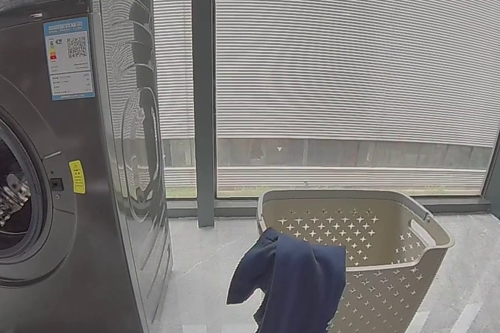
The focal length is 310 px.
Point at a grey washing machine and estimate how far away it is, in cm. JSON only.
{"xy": [8, 81], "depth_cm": 39.9}
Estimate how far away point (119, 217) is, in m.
0.512
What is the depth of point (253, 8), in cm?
102.7
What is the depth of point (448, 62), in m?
1.112
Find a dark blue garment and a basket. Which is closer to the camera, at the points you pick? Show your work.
Dark blue garment: pixel (300, 276), depth ≈ 48.7 cm
Basket: pixel (396, 244), depth ≈ 74.2 cm
Comparison: 48.7 < 74.2
Answer: dark blue garment
